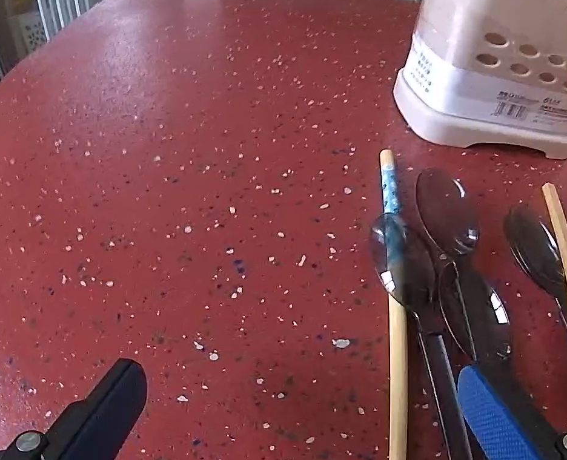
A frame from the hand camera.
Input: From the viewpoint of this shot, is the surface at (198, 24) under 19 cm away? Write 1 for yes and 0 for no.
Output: 0
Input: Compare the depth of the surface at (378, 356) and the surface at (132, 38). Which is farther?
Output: the surface at (132, 38)
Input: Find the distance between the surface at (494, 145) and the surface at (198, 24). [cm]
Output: Straight line: 22.2 cm.
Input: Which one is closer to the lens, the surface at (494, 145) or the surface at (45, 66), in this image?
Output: I'd say the surface at (494, 145).
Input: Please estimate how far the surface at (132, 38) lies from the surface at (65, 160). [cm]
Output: Roughly 14.2 cm.
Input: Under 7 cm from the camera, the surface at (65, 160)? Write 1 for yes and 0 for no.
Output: 0
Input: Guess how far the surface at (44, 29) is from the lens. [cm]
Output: 58.3 cm, roughly.
